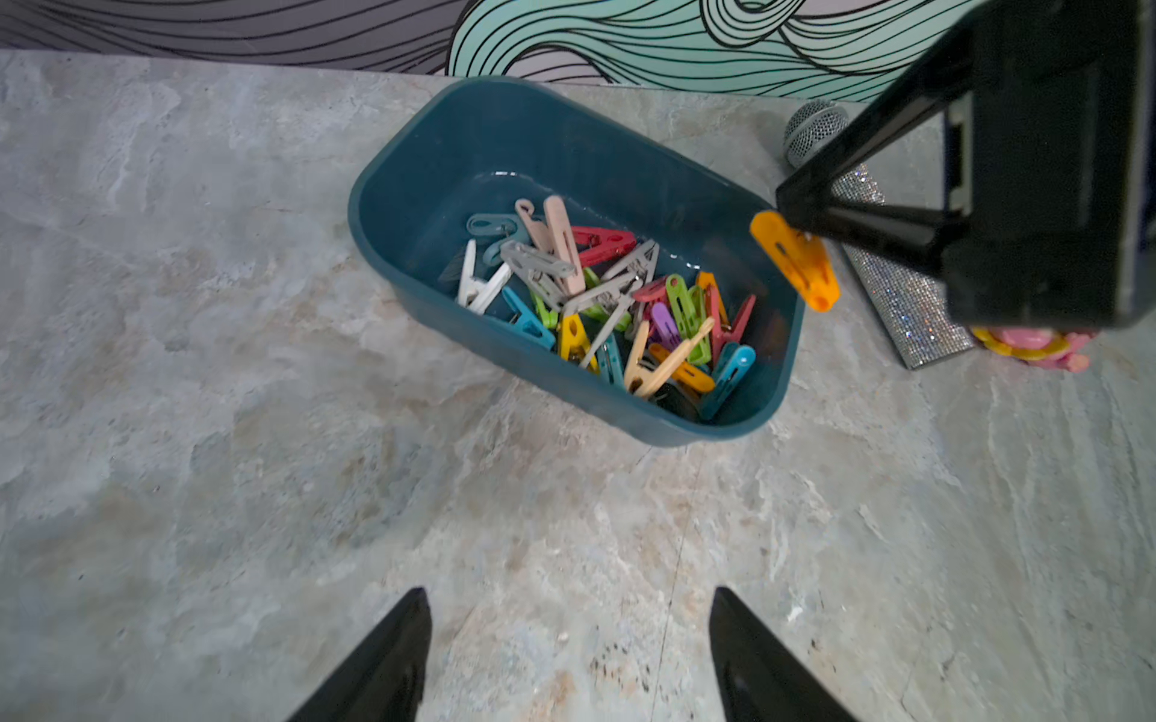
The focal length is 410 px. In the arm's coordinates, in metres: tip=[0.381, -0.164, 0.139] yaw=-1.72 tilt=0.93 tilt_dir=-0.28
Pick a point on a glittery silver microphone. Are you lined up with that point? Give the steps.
Glittery silver microphone: pixel (909, 296)
Going straight down, the gripper lands at: (530, 584)
Offset right in the picture ~ 0.270 m
Offset up in the picture ~ 0.174 m
Picture right, in the arm's axes = (cos(yaw), sin(yaw)) = (cos(-1.72), sin(-1.72)) = (-0.149, -0.989)
Picture up, in the arm's axes = (-sin(yaw), cos(yaw)) = (0.989, -0.149)
Move = offset right * picture right + offset up * picture up = 0.270 * (-0.149, -0.989) + 0.174 * (0.989, -0.149) = (0.132, -0.293) m
Target = tip + move = (0.381, -0.164) + (0.132, -0.293) = (0.513, -0.457) m
Distance to move = sqrt(0.132**2 + (-0.293)**2) = 0.321 m
Lined up (within 0.02 m)? 0.321 >= 0.02, so no
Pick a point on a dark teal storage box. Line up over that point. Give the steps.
Dark teal storage box: pixel (500, 141)
Going straight down, the gripper lands at: (530, 584)
Offset right in the picture ~ -0.033 m
Offset up in the picture ~ 0.260 m
Picture right, in the arm's axes = (cos(yaw), sin(yaw)) = (cos(-1.72), sin(-1.72)) = (-0.149, -0.989)
Picture up, in the arm's axes = (-sin(yaw), cos(yaw)) = (0.989, -0.149)
Move = offset right * picture right + offset up * picture up = -0.033 * (-0.149, -0.989) + 0.260 * (0.989, -0.149) = (0.262, -0.006) m
Target = tip + move = (0.381, -0.164) + (0.262, -0.006) = (0.643, -0.170) m
Distance to move = sqrt(0.262**2 + (-0.006)**2) = 0.262 m
Lined up to begin with (within 0.02 m)? 0.262 >= 0.02, so no
